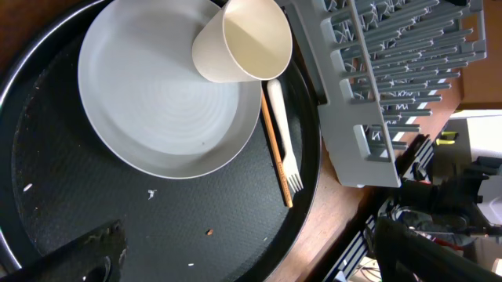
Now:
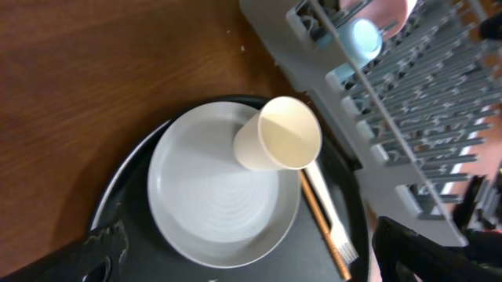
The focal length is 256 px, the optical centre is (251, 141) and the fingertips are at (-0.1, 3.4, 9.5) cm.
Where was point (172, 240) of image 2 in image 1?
[107, 141]
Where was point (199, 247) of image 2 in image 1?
[140, 154]
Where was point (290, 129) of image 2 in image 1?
[259, 38]
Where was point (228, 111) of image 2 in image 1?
[190, 5]
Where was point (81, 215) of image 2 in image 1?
out of view
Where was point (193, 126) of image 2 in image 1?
[144, 12]
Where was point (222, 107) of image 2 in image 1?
[184, 1]
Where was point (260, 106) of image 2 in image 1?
[223, 3]
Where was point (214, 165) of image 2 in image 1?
[167, 68]
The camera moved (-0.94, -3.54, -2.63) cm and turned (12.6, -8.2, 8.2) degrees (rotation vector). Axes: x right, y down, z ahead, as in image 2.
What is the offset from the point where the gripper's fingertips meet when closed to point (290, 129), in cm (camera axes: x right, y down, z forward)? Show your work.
Same point in image 1: (259, 38)
Lens distortion: small
Corrected for the turn = (259, 38) rotated by (-12.6, 8.2, -8.2) degrees = (284, 96)
Disparity in y = 96 - 129 = -33 px
Pixels from centre = 96 - 141 = -45 px
Depth = (focal length * move down - pixels from centre * move ahead) / disparity = (256 * (-3.54) - (-45) * (-2.63)) / (-33) = (-906.24 - 118.35) / (-33) = -1024.59 / (-33) = 31.0 cm
Right of the camera = (x - centre x) * depth / focal length = (290 - 251) * 31.0 / 256 = 4.7 cm
Down from the camera = (y - centre y) * depth / focal length = (129 - 141) * 31.0 / 256 = -1.5 cm
From the fingertips = (right, down, depth) - fingertips = (4.7, -1.5, 31.0) - (-0.1, 3.4, 9.5) = (4.8, -4.9, 21.5) cm
Would closing now pinch that exact spot? no
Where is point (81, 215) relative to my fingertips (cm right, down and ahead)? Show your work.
Same point in image 1: out of view, so can't triangulate
Depth: about 24.3 cm
Right of the camera: about -16.3 cm
Down from the camera: about 7.1 cm
From the fingertips = (right, down, depth) - fingertips = (-16.3, 7.1, 24.3) - (-0.1, 3.4, 9.5) = (-16.2, 3.7, 14.8) cm
Would closing now pinch that exact spot? no
